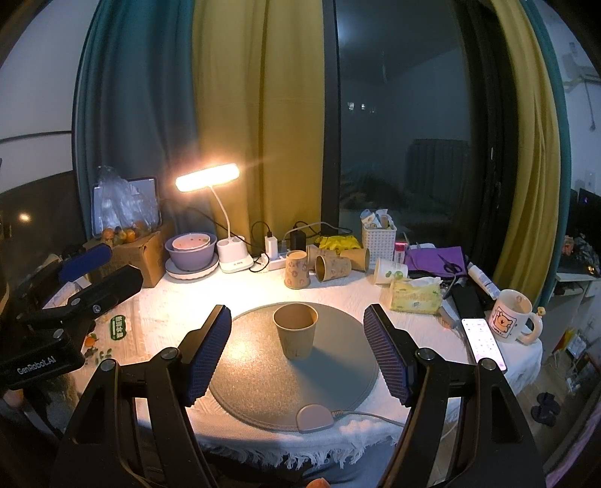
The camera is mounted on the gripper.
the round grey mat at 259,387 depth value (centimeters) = 31.2
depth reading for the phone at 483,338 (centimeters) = 33.1
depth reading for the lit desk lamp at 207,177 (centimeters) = 50.0
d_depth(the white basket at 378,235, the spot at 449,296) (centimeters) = 17.6
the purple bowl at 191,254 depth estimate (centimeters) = 60.4
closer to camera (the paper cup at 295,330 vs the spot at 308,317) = paper cup at 295,330
